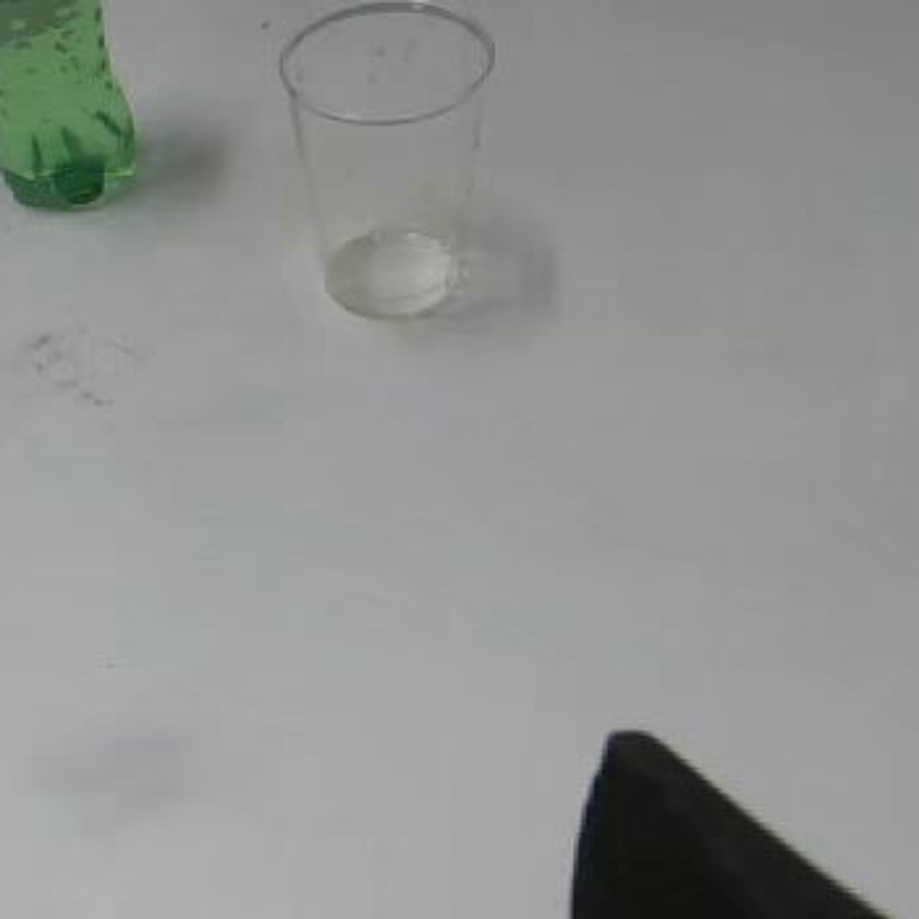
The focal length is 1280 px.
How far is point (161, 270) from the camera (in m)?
0.520
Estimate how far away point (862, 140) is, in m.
0.534
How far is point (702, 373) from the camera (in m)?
0.461
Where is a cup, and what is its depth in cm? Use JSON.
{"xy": [383, 77], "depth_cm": 47.2}
